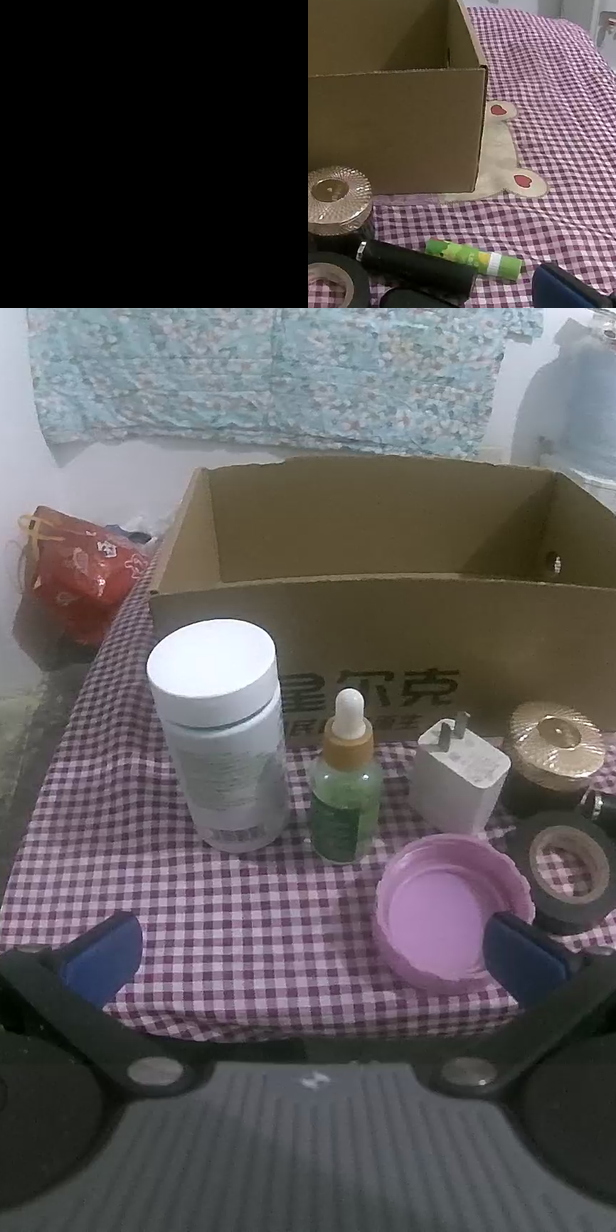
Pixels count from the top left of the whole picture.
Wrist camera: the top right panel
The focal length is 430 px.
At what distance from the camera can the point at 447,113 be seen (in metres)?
0.307

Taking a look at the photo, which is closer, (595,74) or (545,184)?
(545,184)

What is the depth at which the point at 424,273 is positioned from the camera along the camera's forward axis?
0.278m

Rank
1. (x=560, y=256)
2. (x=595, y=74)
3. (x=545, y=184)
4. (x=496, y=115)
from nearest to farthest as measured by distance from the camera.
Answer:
1. (x=560, y=256)
2. (x=545, y=184)
3. (x=496, y=115)
4. (x=595, y=74)

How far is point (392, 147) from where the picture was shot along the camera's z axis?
31.9cm

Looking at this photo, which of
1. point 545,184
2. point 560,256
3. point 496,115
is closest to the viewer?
point 560,256

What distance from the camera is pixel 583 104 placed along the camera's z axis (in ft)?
1.600

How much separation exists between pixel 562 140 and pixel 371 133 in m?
0.208

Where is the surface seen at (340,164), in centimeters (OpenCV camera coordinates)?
(-9.3, 0.8, 32.4)

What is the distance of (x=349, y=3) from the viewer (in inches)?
17.57

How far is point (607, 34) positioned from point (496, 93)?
45.91 inches

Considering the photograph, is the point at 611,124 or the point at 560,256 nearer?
the point at 560,256

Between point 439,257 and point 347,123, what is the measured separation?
0.374 ft

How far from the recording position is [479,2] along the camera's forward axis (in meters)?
1.581

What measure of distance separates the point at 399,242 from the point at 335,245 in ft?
0.165

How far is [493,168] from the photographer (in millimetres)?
390

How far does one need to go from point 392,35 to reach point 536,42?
0.228 m

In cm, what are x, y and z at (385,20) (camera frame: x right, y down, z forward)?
(-8.2, -15.0, 46.3)

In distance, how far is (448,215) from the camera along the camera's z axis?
0.342m

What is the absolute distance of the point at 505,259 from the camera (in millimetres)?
296

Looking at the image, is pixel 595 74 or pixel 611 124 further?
pixel 595 74

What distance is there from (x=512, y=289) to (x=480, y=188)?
10.3cm

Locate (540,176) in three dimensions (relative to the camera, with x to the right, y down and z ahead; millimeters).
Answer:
(71, 20, 387)
